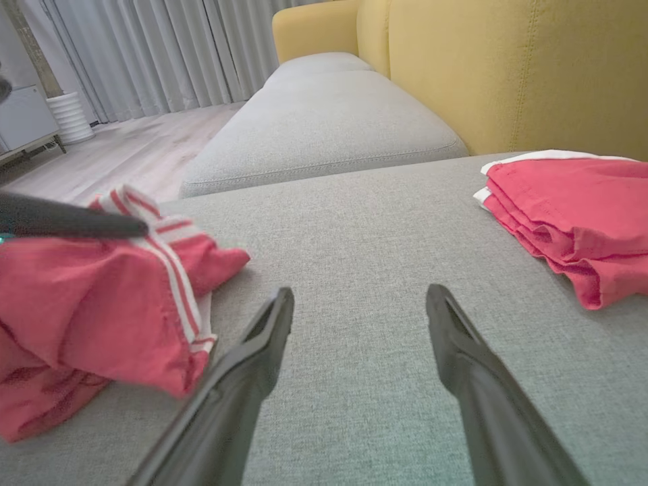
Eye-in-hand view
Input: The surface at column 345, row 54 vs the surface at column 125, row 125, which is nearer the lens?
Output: Comparing the surface at column 345, row 54 and the surface at column 125, row 125, the smaller distance from the camera belongs to the surface at column 345, row 54.
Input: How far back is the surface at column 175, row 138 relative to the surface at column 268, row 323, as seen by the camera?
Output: The surface at column 175, row 138 is more remote from the camera than the surface at column 268, row 323 by 7.9 ft.
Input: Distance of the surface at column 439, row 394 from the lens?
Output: Measured from the camera, the surface at column 439, row 394 is 0.5 ft away.
